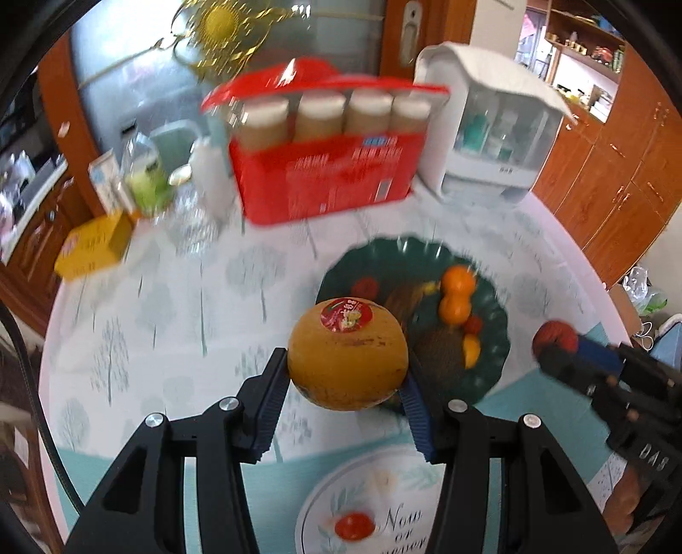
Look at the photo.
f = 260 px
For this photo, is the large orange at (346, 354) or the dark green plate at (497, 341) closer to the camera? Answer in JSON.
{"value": "large orange"}
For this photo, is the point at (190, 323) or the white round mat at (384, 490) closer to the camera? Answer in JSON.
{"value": "white round mat at (384, 490)"}
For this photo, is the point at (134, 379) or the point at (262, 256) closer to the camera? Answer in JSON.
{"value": "point at (134, 379)"}
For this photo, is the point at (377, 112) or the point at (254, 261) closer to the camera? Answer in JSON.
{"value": "point at (377, 112)"}
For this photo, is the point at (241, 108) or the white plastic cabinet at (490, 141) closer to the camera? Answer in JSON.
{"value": "point at (241, 108)"}
